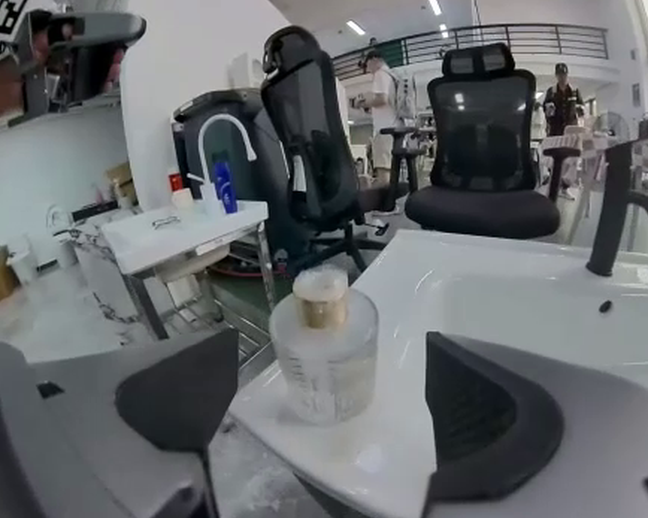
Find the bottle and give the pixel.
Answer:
[324, 351]

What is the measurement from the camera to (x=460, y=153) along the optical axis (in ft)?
2.922

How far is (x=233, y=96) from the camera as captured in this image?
89.7 centimetres

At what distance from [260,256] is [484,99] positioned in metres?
1.222

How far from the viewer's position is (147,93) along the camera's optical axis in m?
0.864

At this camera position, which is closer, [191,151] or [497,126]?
[497,126]

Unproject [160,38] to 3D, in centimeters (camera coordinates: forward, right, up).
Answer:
(77.3, -101.4, 128.1)

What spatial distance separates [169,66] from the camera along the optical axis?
135.5 centimetres

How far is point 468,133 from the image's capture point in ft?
2.745

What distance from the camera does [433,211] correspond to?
682 mm

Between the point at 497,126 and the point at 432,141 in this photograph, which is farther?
the point at 432,141

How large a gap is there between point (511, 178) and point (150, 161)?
1877 millimetres

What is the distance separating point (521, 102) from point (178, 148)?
1860mm

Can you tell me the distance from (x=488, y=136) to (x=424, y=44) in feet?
19.263

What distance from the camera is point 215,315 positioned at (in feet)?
3.922

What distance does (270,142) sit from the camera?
1.134m

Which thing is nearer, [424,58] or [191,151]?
[191,151]

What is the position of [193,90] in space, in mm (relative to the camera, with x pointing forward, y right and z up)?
(1664, -1329, 1630)
